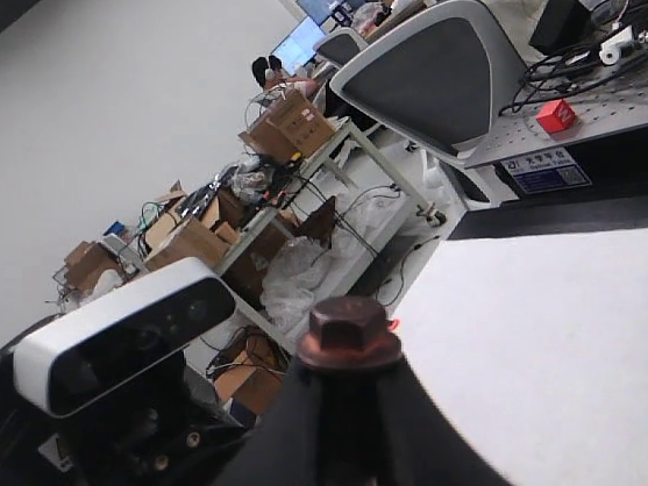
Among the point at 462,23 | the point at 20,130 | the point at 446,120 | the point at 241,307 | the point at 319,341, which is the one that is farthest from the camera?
the point at 20,130

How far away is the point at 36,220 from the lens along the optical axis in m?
3.428

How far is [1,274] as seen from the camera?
3.333 m

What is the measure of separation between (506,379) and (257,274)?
2.313 m

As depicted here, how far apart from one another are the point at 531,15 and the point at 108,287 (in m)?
2.727

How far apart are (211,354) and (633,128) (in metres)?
2.434

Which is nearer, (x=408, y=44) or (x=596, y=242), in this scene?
(x=596, y=242)

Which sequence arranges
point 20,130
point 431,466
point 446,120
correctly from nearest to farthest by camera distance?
1. point 431,466
2. point 446,120
3. point 20,130

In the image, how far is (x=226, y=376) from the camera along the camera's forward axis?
2524 mm

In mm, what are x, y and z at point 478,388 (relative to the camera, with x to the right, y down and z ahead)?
(160, 150, 590)

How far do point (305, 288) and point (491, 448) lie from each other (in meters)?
2.067

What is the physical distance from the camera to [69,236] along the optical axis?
11.474 ft

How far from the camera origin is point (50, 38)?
352.2cm

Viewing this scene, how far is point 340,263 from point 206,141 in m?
1.767

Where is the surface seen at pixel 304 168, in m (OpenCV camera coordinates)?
(-0.086, -0.326, 2.462)

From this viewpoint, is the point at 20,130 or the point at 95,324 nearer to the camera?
the point at 95,324

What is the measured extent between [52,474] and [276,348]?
7.554 ft

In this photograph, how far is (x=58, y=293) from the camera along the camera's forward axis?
11.339 feet

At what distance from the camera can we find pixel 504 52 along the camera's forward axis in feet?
3.774

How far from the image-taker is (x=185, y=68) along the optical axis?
12.711 ft

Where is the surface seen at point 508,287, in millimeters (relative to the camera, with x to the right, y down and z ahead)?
(220, 53, 674)

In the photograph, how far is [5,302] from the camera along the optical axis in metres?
3.334

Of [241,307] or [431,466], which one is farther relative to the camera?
[241,307]
